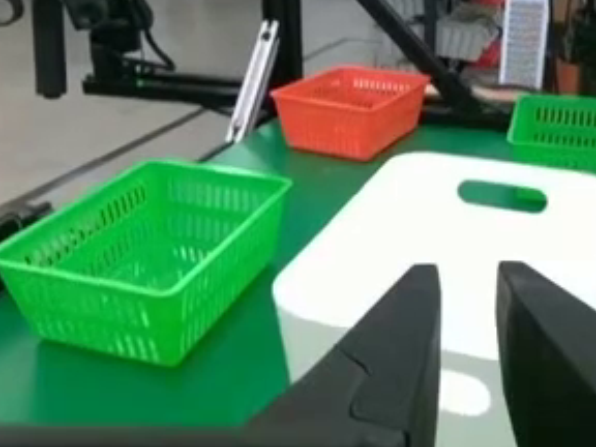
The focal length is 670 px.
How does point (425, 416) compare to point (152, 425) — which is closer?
point (425, 416)

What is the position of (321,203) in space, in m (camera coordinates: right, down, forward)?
(0.022, -0.017, 0.554)

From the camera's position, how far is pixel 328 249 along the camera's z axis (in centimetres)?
32.4

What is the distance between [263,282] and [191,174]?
3.62 inches

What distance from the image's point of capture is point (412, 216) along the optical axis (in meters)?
0.373

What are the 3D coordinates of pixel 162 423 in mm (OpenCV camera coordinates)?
(-62, 94, 339)

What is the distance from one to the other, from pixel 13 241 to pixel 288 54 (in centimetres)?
45.8

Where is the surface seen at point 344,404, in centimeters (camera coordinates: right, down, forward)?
(0.5, 1.6, 6.2)

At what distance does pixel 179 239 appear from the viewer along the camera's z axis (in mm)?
489

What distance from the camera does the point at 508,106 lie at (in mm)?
711

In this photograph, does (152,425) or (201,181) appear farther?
(201,181)

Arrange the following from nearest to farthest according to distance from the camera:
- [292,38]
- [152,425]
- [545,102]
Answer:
[152,425] → [545,102] → [292,38]

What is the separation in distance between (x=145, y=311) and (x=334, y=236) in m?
0.103

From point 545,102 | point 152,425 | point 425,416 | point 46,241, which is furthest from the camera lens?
point 545,102

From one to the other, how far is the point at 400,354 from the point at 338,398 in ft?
0.038

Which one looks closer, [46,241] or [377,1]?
[46,241]

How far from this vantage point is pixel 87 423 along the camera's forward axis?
341mm

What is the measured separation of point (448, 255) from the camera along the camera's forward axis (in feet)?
1.182

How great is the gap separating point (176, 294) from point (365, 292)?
0.098 metres

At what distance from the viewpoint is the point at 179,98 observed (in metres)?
0.864

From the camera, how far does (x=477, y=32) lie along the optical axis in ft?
9.001

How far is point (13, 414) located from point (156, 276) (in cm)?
13.2

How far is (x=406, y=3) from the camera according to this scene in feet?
8.991
